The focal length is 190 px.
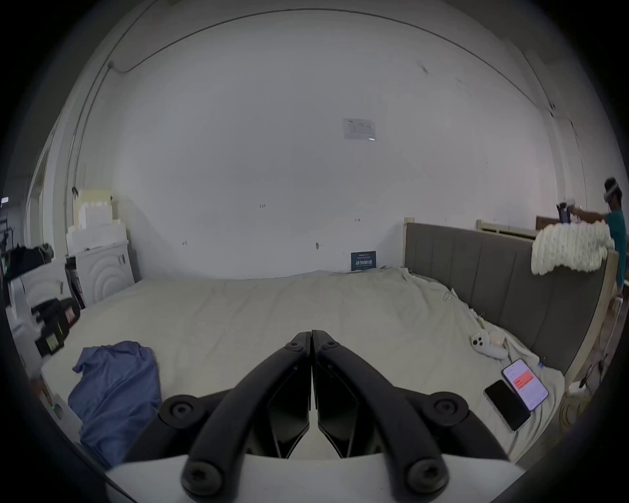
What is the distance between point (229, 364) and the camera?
418mm

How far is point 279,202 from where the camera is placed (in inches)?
45.31

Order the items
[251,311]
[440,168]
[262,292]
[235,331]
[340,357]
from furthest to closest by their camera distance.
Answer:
[440,168], [262,292], [251,311], [235,331], [340,357]

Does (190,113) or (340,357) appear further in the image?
(190,113)

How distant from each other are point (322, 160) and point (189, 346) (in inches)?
47.05

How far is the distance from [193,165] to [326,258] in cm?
117.5

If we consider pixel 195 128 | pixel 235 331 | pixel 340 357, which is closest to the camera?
pixel 340 357

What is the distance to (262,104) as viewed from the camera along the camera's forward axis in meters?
1.002

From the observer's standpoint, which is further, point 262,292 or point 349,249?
point 349,249

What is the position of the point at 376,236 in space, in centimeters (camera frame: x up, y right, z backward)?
(10.5, 41.5, -122.1)

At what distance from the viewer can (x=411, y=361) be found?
391 millimetres

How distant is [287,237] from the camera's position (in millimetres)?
1197

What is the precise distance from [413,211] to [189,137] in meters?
1.755

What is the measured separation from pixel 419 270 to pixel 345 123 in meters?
1.054

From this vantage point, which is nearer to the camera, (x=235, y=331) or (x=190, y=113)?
(x=235, y=331)

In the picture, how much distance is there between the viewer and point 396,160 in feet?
3.693

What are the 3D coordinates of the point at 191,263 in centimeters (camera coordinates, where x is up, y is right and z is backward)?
(-8.8, -92.8, -119.7)

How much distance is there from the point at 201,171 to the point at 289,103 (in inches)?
30.23

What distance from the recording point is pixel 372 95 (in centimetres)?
101.5

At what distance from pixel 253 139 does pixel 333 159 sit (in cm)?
55.8

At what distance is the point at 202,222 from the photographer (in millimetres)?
1146

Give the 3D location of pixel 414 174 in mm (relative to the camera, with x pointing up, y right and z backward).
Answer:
(562, 719, -1146)

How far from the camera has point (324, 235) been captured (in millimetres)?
1204
